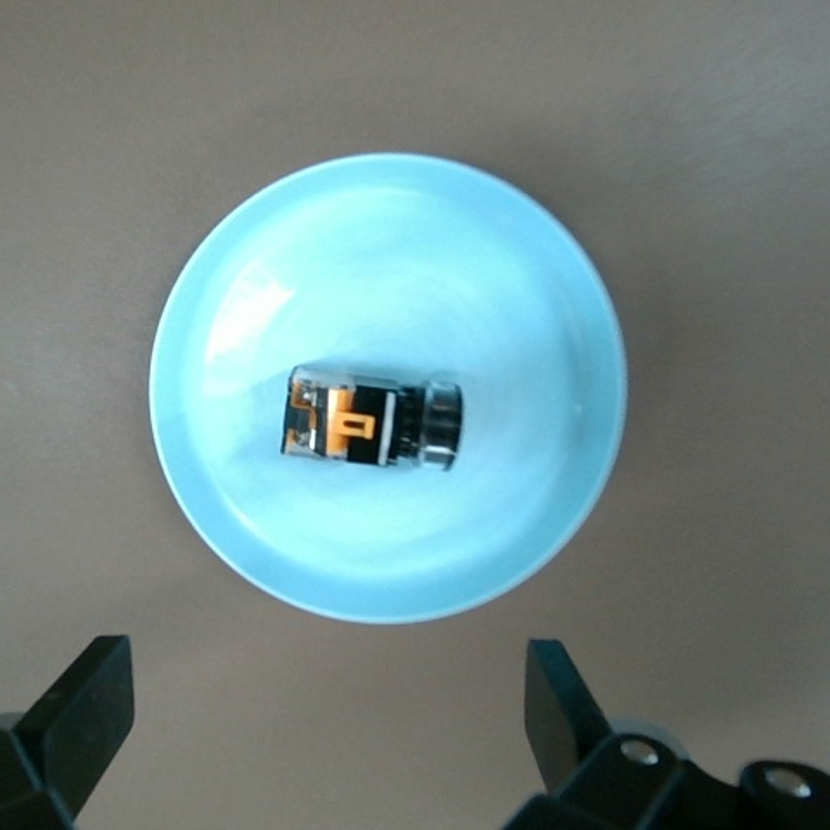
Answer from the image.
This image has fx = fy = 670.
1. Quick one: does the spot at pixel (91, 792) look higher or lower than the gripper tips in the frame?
In the frame, the spot at pixel (91, 792) appears lower than the gripper tips.
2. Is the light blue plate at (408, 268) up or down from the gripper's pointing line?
Move up.
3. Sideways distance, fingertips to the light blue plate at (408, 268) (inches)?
That's 1.0in right.
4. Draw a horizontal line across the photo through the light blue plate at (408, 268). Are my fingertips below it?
Yes.
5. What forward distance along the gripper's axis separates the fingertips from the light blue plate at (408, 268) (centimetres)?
Roughly 10.2cm ahead of the tips.
